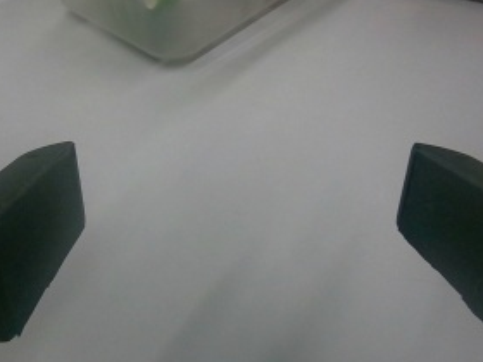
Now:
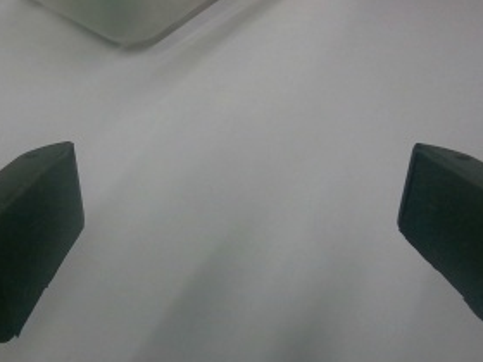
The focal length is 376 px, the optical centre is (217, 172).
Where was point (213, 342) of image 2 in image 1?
[248, 335]
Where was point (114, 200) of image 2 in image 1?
[156, 202]
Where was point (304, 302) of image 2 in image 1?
[334, 303]
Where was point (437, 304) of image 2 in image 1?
[461, 312]
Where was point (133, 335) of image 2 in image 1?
[174, 325]
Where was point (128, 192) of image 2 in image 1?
[168, 194]
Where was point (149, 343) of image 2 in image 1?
[189, 333]
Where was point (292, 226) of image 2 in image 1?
[322, 233]
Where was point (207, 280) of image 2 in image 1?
[243, 278]
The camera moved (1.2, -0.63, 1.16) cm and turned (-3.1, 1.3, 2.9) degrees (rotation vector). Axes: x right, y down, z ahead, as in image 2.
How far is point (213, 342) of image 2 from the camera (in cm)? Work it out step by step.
Match in image 1: (248, 335)
Lens distortion: small
Without the rotation = (248, 335) rotated by (3.1, -1.3, -2.9) degrees = (246, 310)
Parallax in x = 246 - 213 = 33 px
Pixels from centre = 246 - 217 = 29 px
Depth = (focal length * move right - pixels from centre * move ahead) / parallax = (376 * 1.2 - 29 * 1.16) / 33 = (451.2 - 33.64) / 33 = 417.56 / 33 = 12.7 cm
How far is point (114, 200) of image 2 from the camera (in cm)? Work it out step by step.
Match in image 1: (156, 202)
Lens distortion: small
Without the rotation = (156, 202) rotated by (3.1, -1.3, -2.9) degrees = (148, 185)
Parallax in x = 148 - 114 = 34 px
Pixels from centre = 148 - 217 = -69 px
Depth = (focal length * move right - pixels from centre * move ahead) / parallax = (376 * 1.2 - (-69) * 1.16) / 34 = (451.2 - (-80.04)) / 34 = 531.24 / 34 = 15.6 cm
